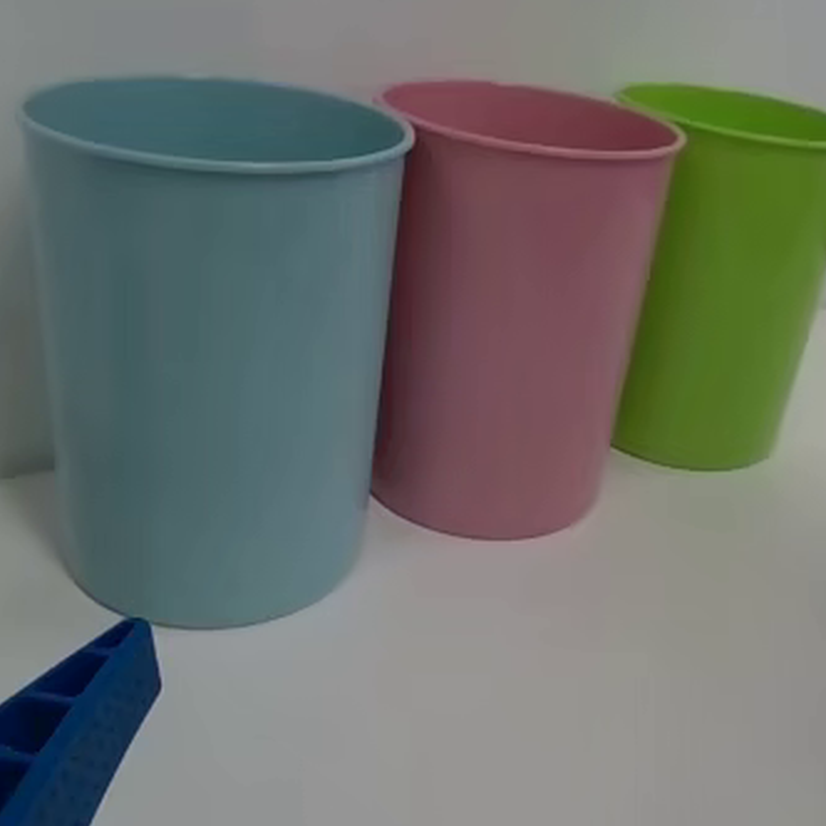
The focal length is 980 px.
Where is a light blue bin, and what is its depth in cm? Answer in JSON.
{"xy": [214, 306], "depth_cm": 38.5}
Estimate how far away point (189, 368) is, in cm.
39.6
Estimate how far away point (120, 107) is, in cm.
46.3
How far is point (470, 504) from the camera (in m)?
0.546
